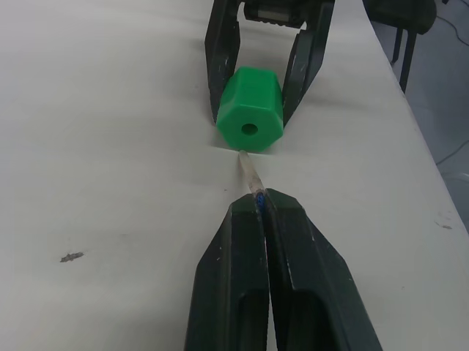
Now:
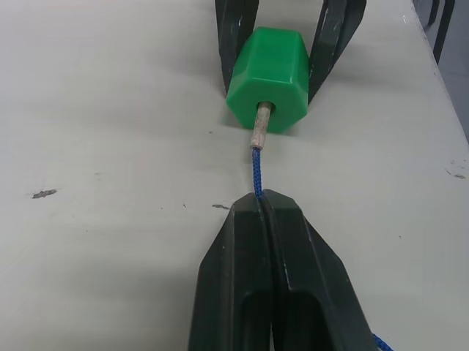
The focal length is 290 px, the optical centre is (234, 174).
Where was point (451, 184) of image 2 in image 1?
[443, 236]
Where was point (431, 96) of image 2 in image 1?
[418, 151]
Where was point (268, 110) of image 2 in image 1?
moved
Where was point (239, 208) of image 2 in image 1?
on the gripper
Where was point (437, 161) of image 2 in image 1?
[428, 214]
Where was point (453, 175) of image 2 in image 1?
[444, 228]
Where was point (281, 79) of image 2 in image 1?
moved
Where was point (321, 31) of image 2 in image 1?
moved
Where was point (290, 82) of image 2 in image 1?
moved
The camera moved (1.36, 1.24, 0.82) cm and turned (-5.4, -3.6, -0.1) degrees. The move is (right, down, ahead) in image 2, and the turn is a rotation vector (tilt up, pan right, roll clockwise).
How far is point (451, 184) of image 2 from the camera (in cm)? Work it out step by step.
In image 1: (443, 236)
Lens distortion: small
With the camera's turn undone = (443, 236) rotated by (5.4, 3.6, 0.1) degrees = (468, 211)
Shift in y = 211 - 184 = 27 px
Pixels from centre = 211 - 174 = 37 px
Depth = (focal length × move down - pixels from centre × move ahead) / shift = (290 × 1.24 - 37 × 0.82) / 27 = (359.6 - 30.34) / 27 = 329.26 / 27 = 12.2 cm
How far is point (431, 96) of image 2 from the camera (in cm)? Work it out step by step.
In image 1: (418, 151)
Lens distortion: small
With the camera's turn undone = (418, 151) rotated by (5.4, 3.6, 0.1) degrees = (447, 122)
Shift in y = 122 - 96 = 26 px
Pixels from centre = 122 - 174 = -52 px
Depth = (focal length × move down - pixels from centre × move ahead) / shift = (290 × 1.24 - (-52) × 0.82) / 26 = (359.6 - (-42.64)) / 26 = 402.24 / 26 = 15.5 cm
